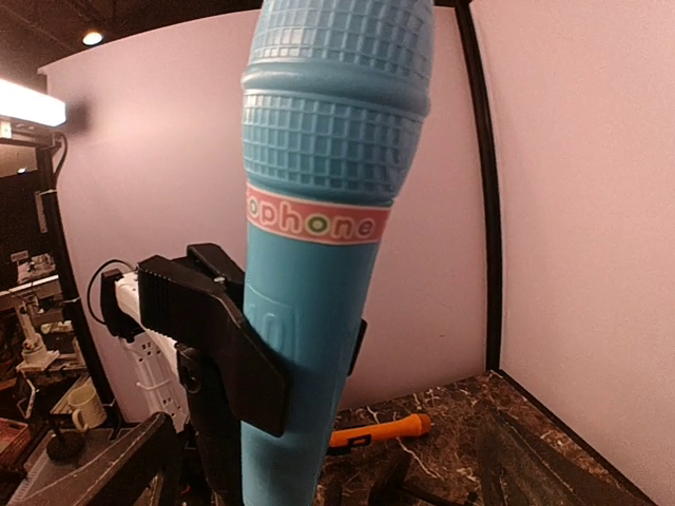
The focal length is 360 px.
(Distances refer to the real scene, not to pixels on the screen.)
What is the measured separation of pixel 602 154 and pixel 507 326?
50.9cm

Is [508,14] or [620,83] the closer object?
[620,83]

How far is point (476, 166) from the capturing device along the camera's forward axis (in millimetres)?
799

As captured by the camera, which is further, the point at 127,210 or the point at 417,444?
the point at 127,210

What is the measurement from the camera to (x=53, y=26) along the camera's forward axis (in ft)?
6.324

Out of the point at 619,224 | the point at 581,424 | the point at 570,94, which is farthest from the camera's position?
the point at 581,424

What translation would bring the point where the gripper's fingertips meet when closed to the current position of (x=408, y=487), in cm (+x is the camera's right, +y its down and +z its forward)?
(13.1, 32.5, 39.8)

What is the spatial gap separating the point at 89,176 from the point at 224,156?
0.314 metres

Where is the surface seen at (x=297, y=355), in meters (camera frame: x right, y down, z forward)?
(-0.007, 0.025, 0.086)

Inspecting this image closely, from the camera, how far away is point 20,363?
102.5 centimetres

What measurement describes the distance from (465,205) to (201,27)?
2.369 feet

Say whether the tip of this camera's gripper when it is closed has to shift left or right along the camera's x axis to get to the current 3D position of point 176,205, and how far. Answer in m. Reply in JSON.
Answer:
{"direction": "left", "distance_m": 0.316}

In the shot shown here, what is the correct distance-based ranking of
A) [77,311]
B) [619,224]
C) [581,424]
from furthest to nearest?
[77,311] → [581,424] → [619,224]

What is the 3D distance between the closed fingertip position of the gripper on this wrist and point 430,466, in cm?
62.5

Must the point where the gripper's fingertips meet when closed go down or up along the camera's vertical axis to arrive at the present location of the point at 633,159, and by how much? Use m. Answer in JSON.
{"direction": "up", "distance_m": 0.194}

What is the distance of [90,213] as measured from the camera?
0.678m

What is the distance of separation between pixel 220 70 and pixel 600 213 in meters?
0.773

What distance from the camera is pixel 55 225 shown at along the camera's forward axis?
0.653m

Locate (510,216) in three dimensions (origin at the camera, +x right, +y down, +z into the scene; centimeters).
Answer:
(42.5, -8.7, 76.2)

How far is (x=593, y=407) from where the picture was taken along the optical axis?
0.520m

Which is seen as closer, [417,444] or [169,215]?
[417,444]

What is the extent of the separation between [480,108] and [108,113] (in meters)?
0.842

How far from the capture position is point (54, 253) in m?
0.664

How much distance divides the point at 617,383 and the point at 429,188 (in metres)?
0.569

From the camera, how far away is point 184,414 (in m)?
0.557

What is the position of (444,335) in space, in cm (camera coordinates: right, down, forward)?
(29.7, 20.7, 86.9)

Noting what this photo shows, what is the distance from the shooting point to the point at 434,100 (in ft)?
2.472
